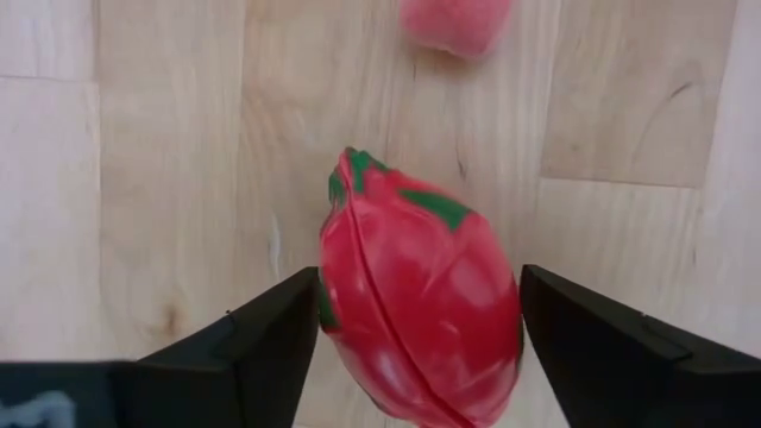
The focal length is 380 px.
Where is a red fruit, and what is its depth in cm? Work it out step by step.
Pixel: (421, 309)
Edge pixels: (324, 287), (516, 287)
Apparent size = 516 − 324 = 192 px
Physical size ≈ 4.3 cm
Distance = focal length × physical size / apparent size = 380 × 4.3 / 192 = 8.5 cm
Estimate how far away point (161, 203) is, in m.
0.125
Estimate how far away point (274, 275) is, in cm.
12.5
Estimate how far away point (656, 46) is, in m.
0.110
